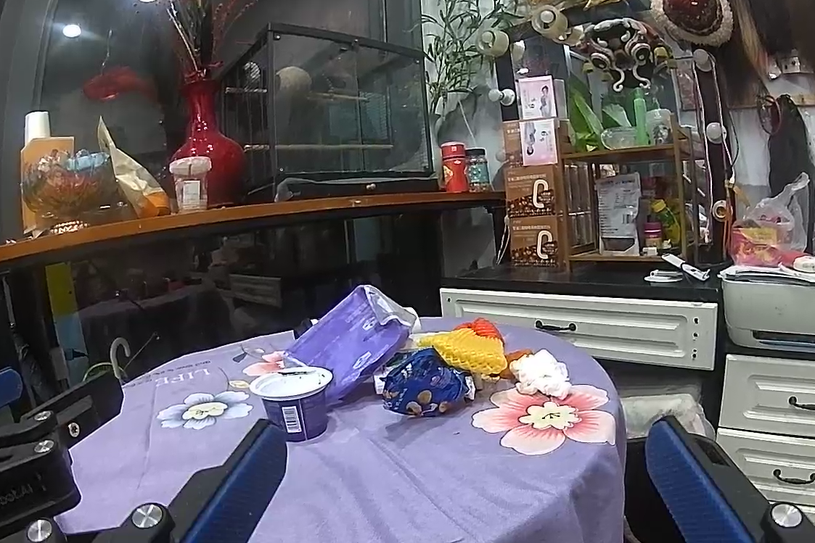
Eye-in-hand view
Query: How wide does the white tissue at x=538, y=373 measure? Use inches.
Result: The white tissue at x=538, y=373: about 2.5 inches.
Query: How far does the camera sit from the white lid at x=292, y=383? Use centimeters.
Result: It's about 44.0 centimeters away.
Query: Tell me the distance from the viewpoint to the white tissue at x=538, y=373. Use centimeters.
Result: Its depth is about 50.1 centimeters.
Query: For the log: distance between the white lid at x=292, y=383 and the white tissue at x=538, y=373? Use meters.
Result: Best guess: 0.272 meters.
